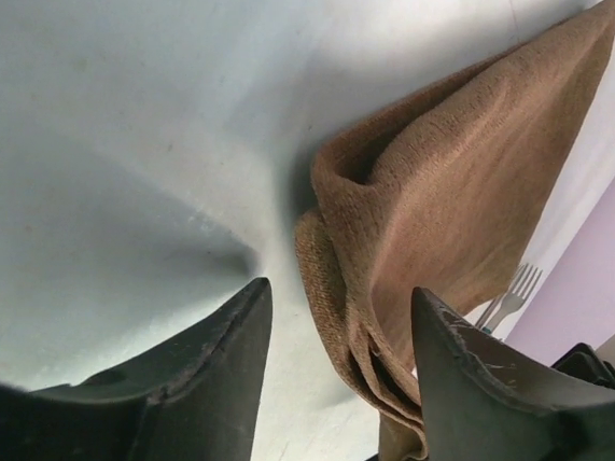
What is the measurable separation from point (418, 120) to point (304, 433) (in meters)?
0.200

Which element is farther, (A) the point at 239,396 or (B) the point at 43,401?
(A) the point at 239,396

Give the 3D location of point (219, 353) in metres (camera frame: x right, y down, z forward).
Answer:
(-0.017, 0.024, 0.090)

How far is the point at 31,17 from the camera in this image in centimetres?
7.6

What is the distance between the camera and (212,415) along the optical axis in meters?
0.080

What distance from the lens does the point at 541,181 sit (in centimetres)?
29.0

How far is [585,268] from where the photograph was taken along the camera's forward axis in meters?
0.834

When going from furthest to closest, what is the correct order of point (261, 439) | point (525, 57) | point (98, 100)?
point (261, 439) > point (525, 57) > point (98, 100)

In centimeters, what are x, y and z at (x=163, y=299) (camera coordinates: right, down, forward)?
(-3.9, 1.9, 12.8)

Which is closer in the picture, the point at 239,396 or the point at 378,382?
the point at 239,396

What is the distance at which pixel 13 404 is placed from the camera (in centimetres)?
3.9

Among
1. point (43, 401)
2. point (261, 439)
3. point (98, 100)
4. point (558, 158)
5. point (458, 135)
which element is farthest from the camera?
point (558, 158)

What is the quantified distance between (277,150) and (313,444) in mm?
233

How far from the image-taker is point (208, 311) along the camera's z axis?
0.145 meters

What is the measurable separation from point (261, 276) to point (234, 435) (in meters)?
0.066

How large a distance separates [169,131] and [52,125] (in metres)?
0.023

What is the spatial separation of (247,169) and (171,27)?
42 mm

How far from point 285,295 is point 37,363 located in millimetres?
84

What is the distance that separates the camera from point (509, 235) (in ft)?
1.013

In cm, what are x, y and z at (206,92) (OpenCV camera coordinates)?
(-2.2, -3.0, 10.5)

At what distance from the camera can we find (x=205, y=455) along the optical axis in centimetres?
7.7

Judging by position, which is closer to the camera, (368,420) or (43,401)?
(43,401)

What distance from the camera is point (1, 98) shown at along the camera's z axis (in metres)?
0.078
